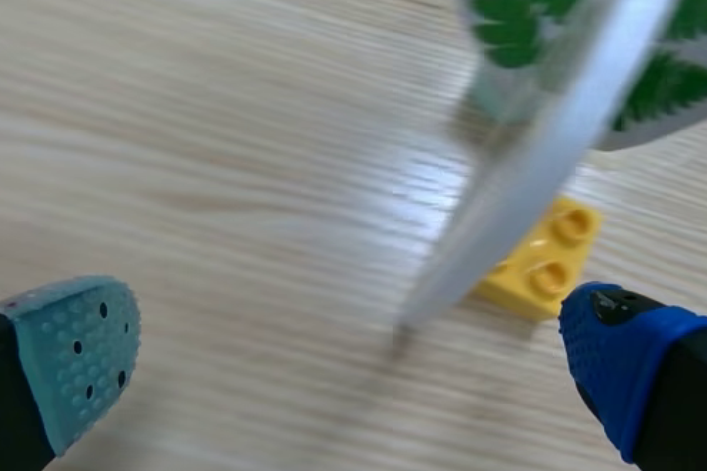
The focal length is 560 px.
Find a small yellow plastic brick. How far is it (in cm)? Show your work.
Pixel: (543, 263)
Edges: (507, 310), (597, 212)
Span in the image = sqrt((597 - 507)^2 + (310 - 212)^2) = 133 px
Actual span: about 3.8 cm
Distance = focal length * actual span / span in the image = 560 * 3.8 / 133 = 16.0 cm
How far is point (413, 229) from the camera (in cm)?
17.3
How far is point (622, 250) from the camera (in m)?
0.176
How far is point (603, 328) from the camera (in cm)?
10.1
